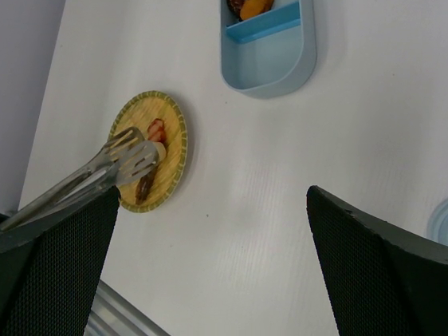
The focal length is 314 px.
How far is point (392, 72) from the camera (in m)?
0.289
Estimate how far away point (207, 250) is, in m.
0.387
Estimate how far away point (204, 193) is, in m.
0.403
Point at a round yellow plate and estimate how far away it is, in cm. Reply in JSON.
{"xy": [179, 144], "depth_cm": 42.1}
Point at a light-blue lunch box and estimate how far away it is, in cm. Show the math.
Location: (270, 60)
Endpoints: (219, 26), (314, 24)
Apparent span = √((314 − 219)² + (26 − 24)²) = 95 px
True span ≈ 10.9 cm
Distance = focal length × true span ÷ apparent span = 314 × 10.9 ÷ 95 = 36.0 cm
